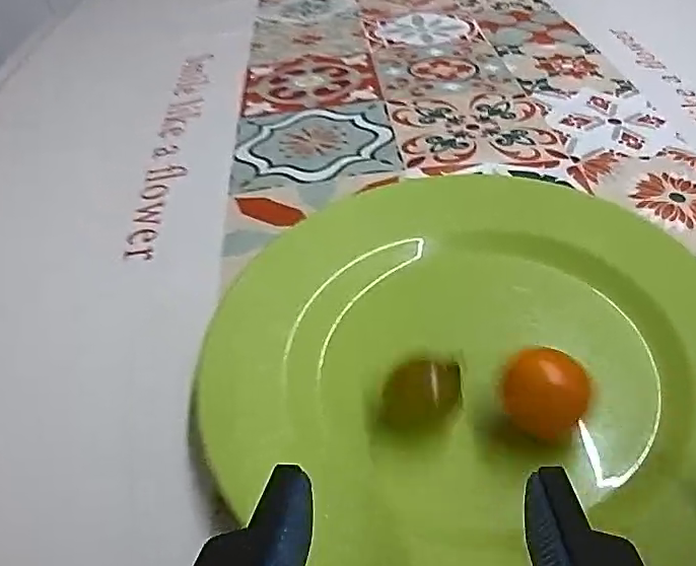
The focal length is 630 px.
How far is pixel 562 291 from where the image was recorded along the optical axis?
256 millimetres

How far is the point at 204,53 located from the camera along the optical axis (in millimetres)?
509

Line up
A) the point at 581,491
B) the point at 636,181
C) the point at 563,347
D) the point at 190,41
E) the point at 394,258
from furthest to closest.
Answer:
the point at 190,41
the point at 636,181
the point at 394,258
the point at 563,347
the point at 581,491

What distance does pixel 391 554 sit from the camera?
0.172 meters

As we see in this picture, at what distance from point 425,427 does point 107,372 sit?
5.41 inches

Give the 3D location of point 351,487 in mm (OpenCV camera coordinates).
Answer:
(0, 66, 195)

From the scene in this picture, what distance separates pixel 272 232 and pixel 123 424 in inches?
4.87

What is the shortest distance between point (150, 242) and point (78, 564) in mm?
172

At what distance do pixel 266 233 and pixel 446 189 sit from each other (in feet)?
0.300

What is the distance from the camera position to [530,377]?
0.196 m

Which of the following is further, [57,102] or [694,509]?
[57,102]

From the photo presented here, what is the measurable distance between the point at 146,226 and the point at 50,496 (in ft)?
0.525

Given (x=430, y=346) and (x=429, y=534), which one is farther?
(x=430, y=346)

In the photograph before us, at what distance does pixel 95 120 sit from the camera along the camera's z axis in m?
0.435

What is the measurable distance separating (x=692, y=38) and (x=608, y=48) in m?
0.118

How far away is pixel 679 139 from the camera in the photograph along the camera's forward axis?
358mm

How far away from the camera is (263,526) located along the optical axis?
0.326 feet

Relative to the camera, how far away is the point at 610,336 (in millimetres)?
236

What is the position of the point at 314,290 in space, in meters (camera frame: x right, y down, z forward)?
(-0.014, 0.003, 0.256)

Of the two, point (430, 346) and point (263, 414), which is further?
point (430, 346)

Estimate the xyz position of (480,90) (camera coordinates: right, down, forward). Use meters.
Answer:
(0.089, -0.134, 0.410)

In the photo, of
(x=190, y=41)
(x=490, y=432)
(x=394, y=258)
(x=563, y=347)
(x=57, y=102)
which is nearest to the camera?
(x=490, y=432)

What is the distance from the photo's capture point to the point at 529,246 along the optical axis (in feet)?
0.894
